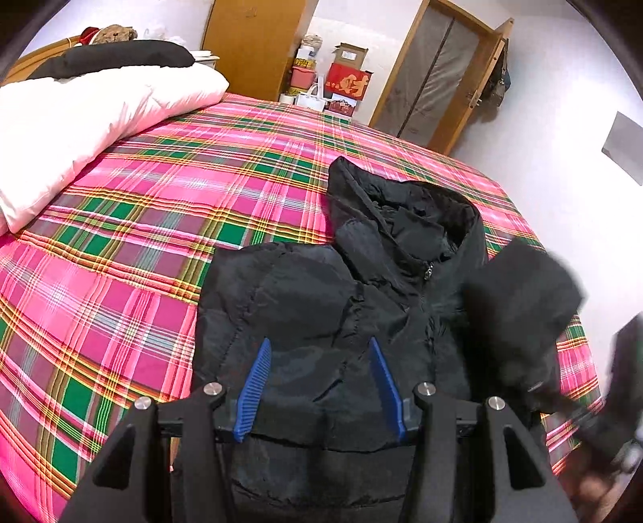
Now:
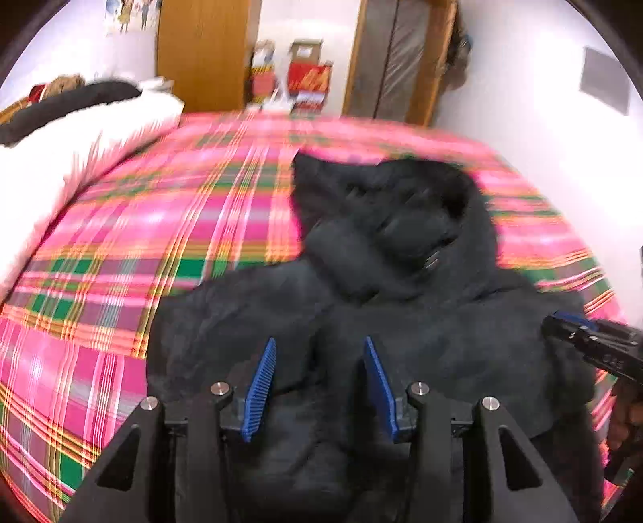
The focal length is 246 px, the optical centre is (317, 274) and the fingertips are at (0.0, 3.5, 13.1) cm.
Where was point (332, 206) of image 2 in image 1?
[359, 210]
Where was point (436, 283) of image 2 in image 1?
[430, 288]
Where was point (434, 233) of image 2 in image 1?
[436, 249]
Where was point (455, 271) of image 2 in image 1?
[447, 282]
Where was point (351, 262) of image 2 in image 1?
[368, 257]
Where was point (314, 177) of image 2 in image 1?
[350, 181]
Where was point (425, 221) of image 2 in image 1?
[431, 239]
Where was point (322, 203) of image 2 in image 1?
[351, 205]
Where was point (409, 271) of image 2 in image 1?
[410, 275]
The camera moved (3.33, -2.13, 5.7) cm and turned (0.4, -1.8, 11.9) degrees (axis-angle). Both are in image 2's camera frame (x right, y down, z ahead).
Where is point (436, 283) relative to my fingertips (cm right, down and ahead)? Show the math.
Same point in image 1: (430, 288)
Lens distortion: too large to triangulate
Depth by eye ≈ 22.7 cm
Right of the camera ≈ 11.9 cm
Down from the camera ≈ 0.9 cm
From the fingertips = (right, down, depth) - fingertips = (11.9, 0.9, 22.7) - (0.0, 3.5, 13.1) = (11.9, -2.6, 9.6) cm
Is that point where the fingertips would close? no
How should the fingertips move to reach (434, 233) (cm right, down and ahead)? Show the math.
Same point in image 1: (436, 249)
Lens distortion: small
Corrected for the turn = (436, 249) rotated by (-0.4, 1.8, -11.9) degrees = (438, 225)
Parallax in y = 225 - 233 = -8 px, too small to triangulate
Depth by eye ≈ 26.1 cm
Right of the camera ≈ 13.6 cm
Down from the camera ≈ -4.8 cm
From the fingertips = (right, down, depth) - fingertips = (13.6, -4.8, 26.1) - (0.0, 3.5, 13.1) = (13.6, -8.3, 13.0) cm
Is that point where the fingertips would close? no
